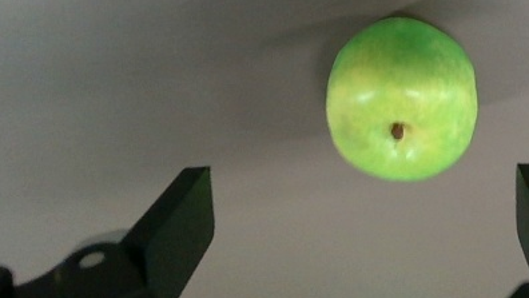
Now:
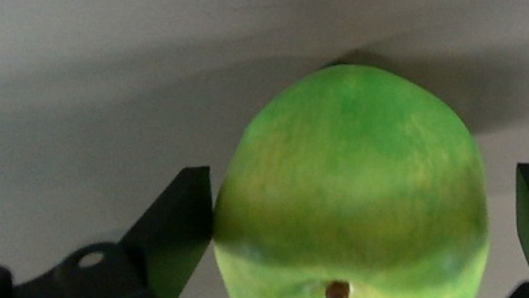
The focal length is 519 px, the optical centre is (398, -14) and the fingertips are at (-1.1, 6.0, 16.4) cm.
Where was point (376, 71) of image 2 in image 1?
[417, 21]
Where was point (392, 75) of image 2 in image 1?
[426, 23]
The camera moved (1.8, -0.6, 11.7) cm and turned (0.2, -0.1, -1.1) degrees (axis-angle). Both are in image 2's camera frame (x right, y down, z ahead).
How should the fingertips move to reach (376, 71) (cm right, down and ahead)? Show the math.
Match in image 1: (417, 21)
Lens distortion: small
Corrected for the turn = (417, 21) rotated by (-0.2, 0.1, 1.1) degrees = (417, 23)
Disparity in y = 23 − 71 = -48 px
Pixels from centre = 23 − (-14) = 37 px
Depth = (focal length × move down − pixels from centre × move ahead) / disparity = (519 × (-0.6) − 37 × 11.7) / (-48) = (-311.4 − 432.9) / (-48) = -744.3 / (-48) = 15.5 cm
Right of the camera = (x − centre x) × depth / focal length = (376 − 398) × 15.5 / 519 = -0.7 cm
Down from the camera = (y − centre y) × depth / focal length = (71 − (-14)) × 15.5 / 519 = 2.5 cm
Offset = (right, down, depth) − fingertips = (-0.7, 2.5, 15.5) − (-1.1, 6.0, 16.4) = (0.4, -3.5, -0.9) cm
Between the fingers? no
